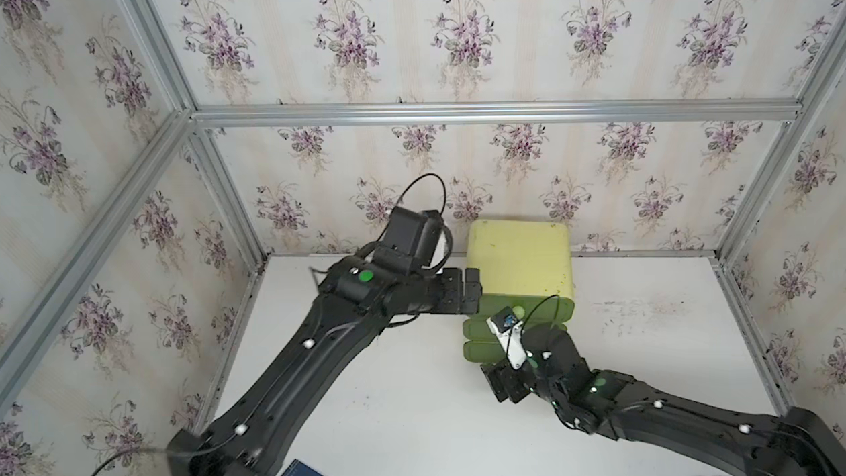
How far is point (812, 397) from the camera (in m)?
0.984
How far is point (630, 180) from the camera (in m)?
1.125
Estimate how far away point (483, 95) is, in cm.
96.7
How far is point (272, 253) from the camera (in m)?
1.251
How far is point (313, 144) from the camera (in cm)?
103.8
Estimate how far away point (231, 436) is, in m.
0.432
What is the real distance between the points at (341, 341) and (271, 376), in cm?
7.2
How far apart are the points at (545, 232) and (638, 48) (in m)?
0.375
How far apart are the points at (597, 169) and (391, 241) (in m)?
0.680
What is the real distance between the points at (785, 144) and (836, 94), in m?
0.125
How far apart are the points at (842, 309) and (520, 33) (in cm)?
78.4
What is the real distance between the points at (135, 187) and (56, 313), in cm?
25.2
